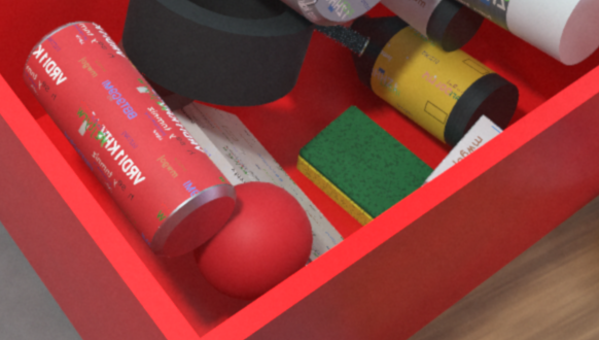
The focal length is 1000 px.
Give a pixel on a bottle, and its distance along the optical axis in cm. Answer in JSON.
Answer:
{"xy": [429, 79], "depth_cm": 69.8}

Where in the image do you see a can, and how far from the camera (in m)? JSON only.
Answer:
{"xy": [129, 139], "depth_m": 0.505}

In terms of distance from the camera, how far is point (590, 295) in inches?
27.58

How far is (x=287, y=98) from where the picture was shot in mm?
760

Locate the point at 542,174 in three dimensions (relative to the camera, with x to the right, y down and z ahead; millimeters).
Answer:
(136, 3, 570)

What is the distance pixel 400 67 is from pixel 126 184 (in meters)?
0.27

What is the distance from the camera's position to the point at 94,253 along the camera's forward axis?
463mm

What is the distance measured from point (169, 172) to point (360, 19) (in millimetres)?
307

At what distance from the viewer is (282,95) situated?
0.60m

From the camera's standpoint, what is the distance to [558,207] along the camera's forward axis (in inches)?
26.57

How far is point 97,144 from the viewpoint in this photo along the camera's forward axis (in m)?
0.51

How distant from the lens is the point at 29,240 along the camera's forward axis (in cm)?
61.9

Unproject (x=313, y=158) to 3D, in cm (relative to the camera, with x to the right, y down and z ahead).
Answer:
(1.0, -0.8, 70.5)

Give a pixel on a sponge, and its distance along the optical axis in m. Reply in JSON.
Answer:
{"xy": [361, 166], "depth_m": 0.705}

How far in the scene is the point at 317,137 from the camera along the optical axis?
714mm
